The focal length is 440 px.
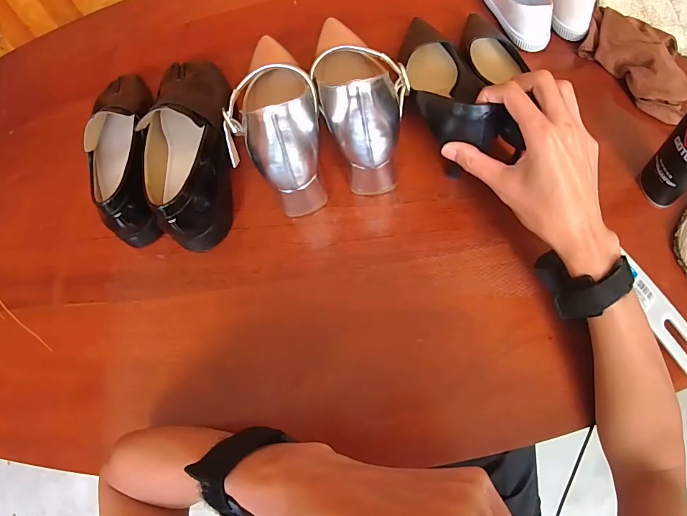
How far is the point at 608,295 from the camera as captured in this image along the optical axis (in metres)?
0.29

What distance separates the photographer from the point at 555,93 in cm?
29.7

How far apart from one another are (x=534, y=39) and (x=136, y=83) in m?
0.51

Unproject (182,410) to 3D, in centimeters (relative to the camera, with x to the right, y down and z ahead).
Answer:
(-15.1, 15.0, 38.8)

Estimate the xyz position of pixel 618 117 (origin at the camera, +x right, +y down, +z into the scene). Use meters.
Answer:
(0.338, -0.160, 0.441)

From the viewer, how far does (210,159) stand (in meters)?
0.42

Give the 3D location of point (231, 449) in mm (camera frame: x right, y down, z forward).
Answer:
(-58, 105, 218)

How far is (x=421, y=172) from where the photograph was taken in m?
0.45

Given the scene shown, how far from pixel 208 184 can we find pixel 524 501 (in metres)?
0.53

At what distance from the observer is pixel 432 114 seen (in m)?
0.37

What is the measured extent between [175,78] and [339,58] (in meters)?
0.20

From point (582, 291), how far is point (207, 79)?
458 mm

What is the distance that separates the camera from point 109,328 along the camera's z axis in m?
0.42

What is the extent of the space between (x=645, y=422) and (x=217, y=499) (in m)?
0.31

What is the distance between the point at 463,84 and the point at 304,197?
0.22 m

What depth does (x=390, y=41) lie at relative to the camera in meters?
0.49

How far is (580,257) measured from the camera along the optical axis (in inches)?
11.68

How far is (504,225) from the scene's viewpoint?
0.41m
